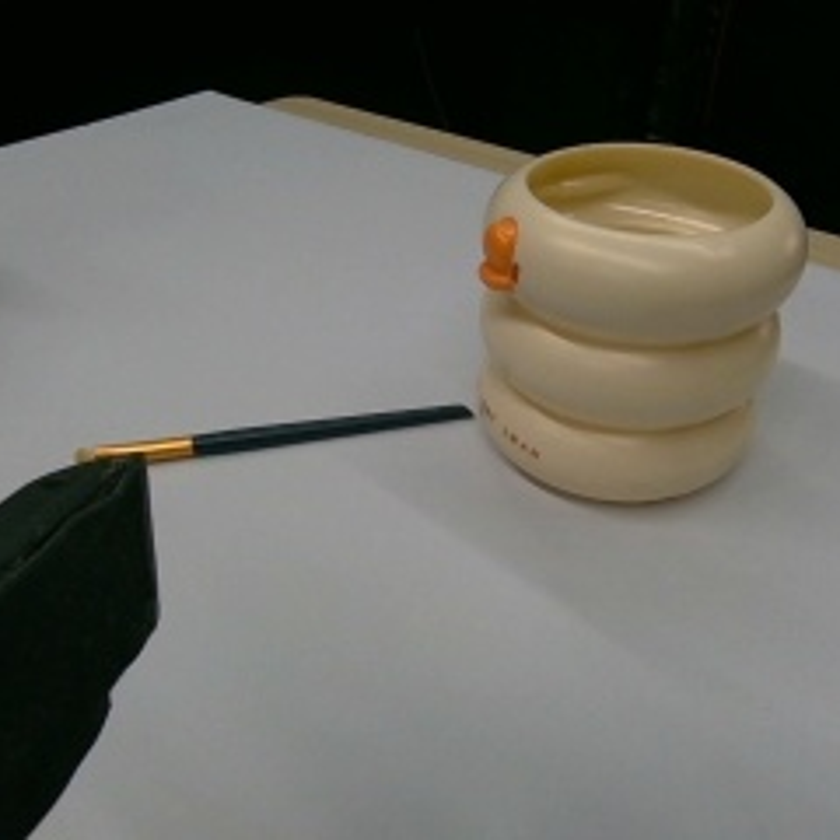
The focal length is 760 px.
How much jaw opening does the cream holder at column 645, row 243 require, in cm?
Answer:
9.5 cm
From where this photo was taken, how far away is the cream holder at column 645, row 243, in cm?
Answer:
21.0 cm
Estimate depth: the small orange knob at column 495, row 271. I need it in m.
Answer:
0.234 m
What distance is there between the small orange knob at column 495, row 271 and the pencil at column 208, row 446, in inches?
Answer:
5.2 in
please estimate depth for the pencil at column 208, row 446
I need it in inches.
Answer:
11.4 in
